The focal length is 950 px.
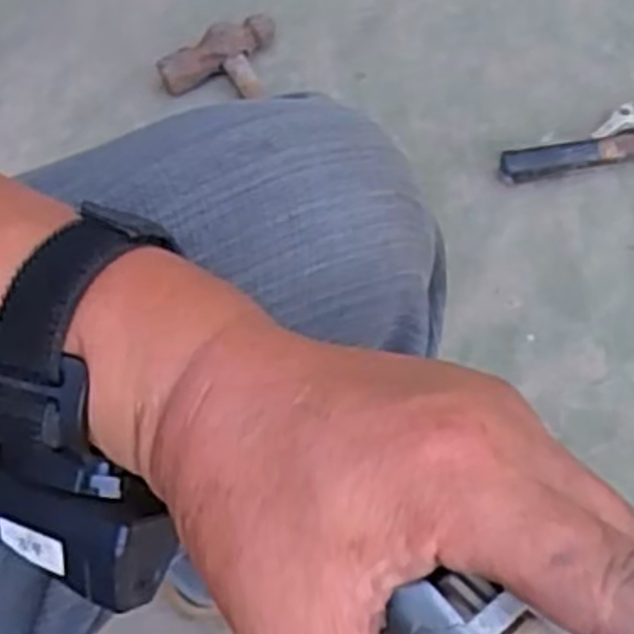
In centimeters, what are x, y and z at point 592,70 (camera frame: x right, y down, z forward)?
(26.7, -23.9, 89.0)

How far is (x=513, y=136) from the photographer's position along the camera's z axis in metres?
0.870

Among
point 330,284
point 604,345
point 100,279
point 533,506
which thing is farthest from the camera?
point 604,345

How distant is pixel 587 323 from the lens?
808 mm

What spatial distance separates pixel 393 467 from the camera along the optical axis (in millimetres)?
216

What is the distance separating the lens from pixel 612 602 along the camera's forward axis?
19.8cm

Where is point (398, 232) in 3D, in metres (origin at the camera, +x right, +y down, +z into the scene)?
(0.030, -0.031, 0.345)

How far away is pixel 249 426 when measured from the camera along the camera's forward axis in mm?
234

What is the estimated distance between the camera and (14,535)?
0.298 meters

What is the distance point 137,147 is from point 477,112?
0.602m

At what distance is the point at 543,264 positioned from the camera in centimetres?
83.1

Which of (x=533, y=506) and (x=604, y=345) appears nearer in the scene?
(x=533, y=506)

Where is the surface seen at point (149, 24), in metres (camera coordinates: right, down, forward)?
(-0.177, -0.313, 1.012)

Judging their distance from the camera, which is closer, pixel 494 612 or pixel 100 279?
pixel 494 612

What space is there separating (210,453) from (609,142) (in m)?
0.700

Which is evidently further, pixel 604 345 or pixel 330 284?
pixel 604 345

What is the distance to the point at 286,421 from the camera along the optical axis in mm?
232

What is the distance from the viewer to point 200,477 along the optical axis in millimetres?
235

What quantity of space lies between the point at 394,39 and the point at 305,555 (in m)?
0.800

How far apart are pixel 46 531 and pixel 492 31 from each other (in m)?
0.777

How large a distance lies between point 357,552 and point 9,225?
135 mm

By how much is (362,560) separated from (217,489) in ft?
0.125

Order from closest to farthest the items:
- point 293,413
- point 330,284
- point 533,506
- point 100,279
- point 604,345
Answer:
point 533,506, point 293,413, point 100,279, point 330,284, point 604,345
